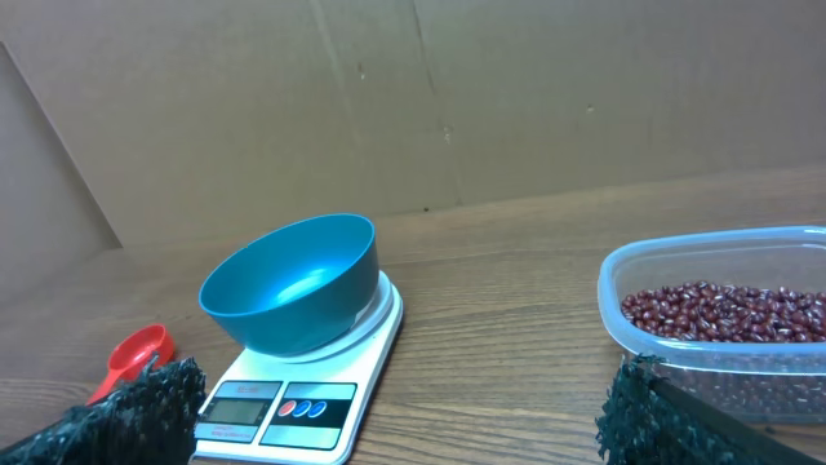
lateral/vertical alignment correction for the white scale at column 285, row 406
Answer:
10.1 centimetres to the left and 19.8 centimetres down
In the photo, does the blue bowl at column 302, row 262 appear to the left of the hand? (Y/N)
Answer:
Y
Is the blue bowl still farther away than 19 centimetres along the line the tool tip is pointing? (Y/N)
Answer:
Y
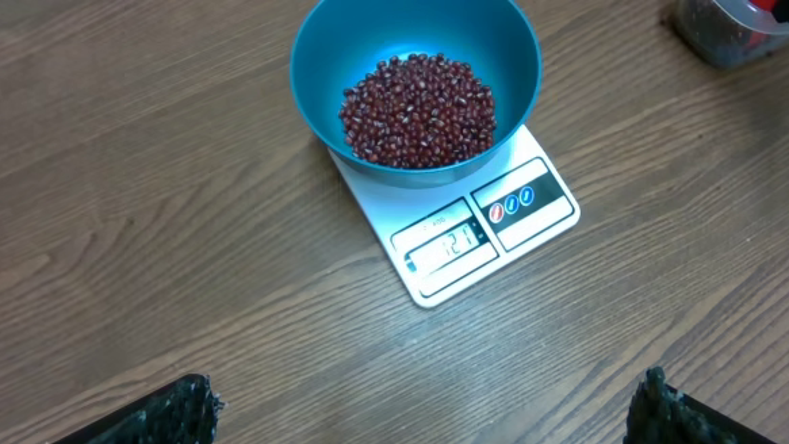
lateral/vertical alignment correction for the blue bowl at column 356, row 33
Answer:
5.7 centimetres to the left and 7.0 centimetres up
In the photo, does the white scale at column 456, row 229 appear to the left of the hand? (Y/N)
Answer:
N
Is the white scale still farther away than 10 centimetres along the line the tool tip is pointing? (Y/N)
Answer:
Y
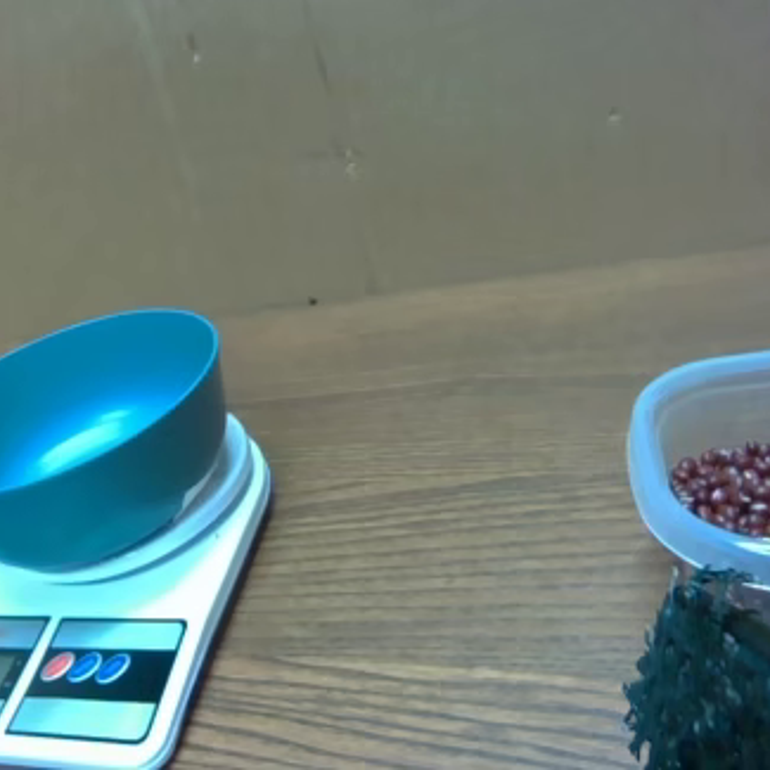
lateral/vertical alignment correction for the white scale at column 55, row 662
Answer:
10.1 centimetres to the left and 19.8 centimetres down
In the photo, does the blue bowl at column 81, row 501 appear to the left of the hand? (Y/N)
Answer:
Y
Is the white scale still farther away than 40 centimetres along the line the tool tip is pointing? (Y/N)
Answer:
N
